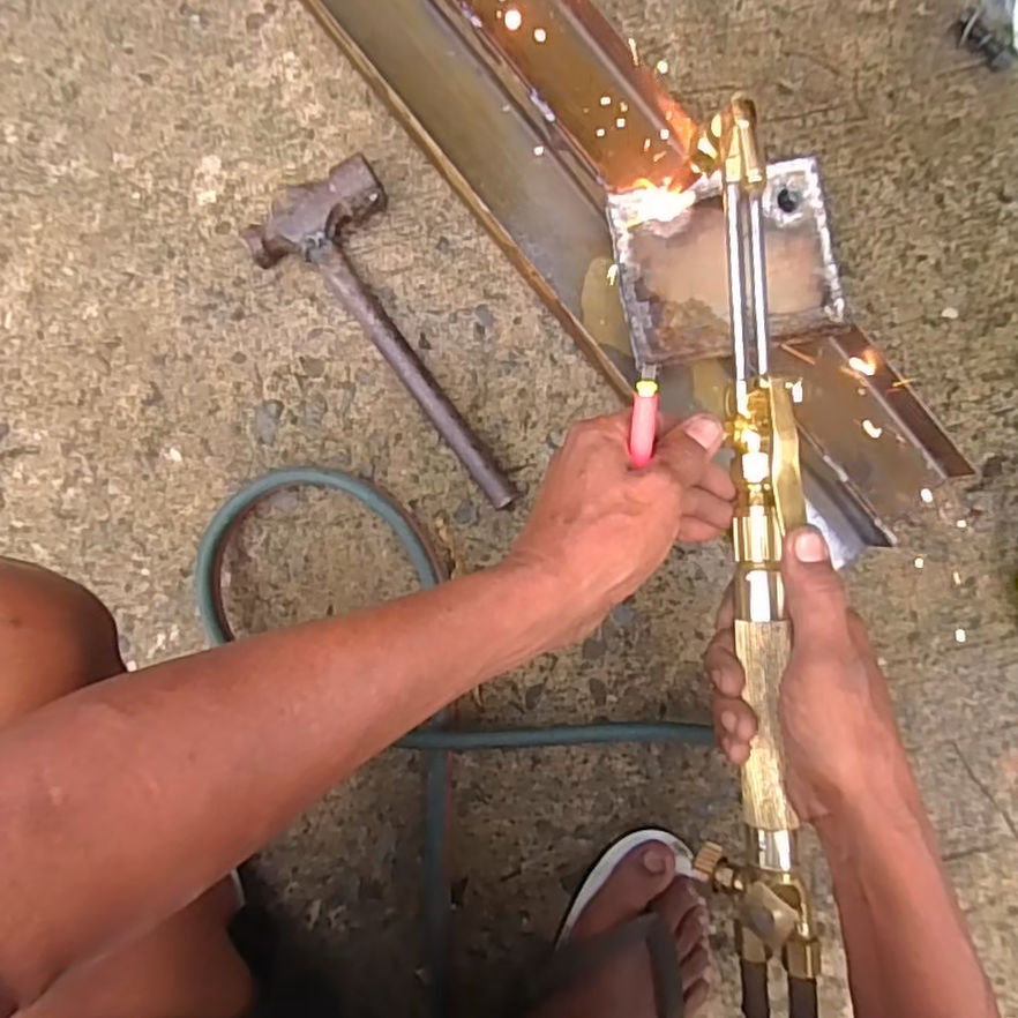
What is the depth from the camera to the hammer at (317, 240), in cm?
54.0
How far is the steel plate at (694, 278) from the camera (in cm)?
51.1
